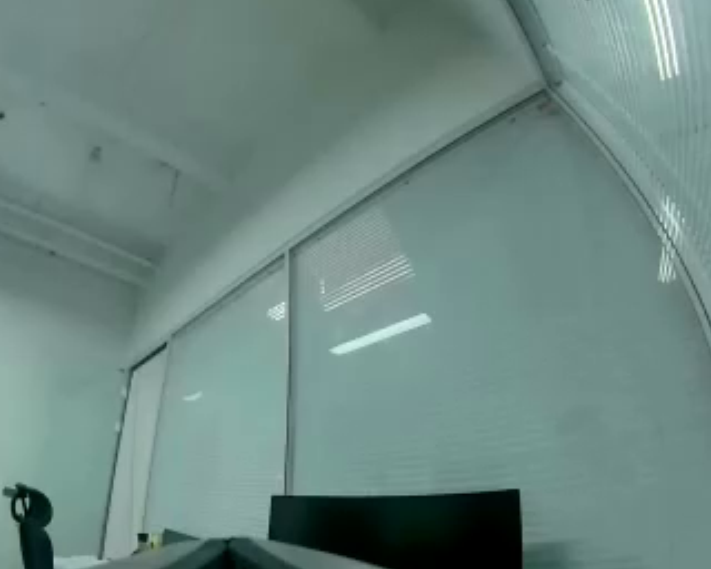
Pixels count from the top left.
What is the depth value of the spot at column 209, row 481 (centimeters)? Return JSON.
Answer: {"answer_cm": 129.4}
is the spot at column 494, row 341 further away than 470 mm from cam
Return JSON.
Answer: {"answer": true}
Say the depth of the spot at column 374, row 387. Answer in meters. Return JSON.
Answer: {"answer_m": 1.072}
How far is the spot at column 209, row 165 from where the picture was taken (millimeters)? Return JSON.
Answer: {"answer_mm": 2626}
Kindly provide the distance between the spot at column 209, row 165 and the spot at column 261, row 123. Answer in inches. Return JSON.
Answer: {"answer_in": 21.8}
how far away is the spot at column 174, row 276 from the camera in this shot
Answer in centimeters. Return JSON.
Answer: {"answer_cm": 269.8}
